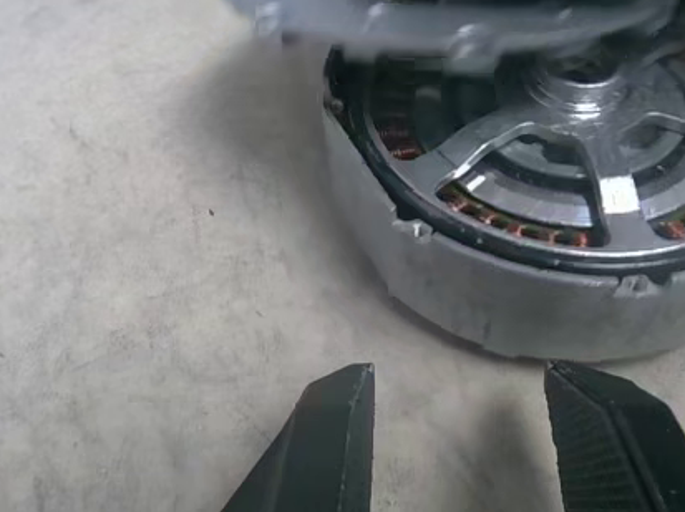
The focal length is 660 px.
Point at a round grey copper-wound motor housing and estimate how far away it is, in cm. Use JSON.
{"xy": [485, 247], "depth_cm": 9.7}
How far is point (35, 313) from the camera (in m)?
0.123
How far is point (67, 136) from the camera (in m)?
0.153
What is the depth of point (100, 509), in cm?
10.1
